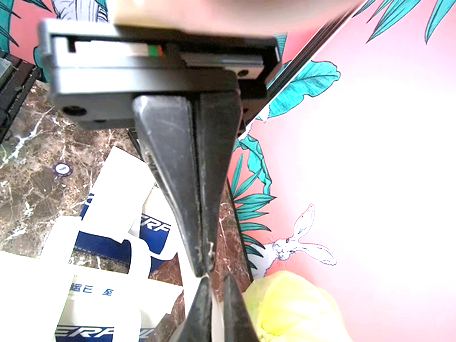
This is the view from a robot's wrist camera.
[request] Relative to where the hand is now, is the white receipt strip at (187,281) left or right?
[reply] left
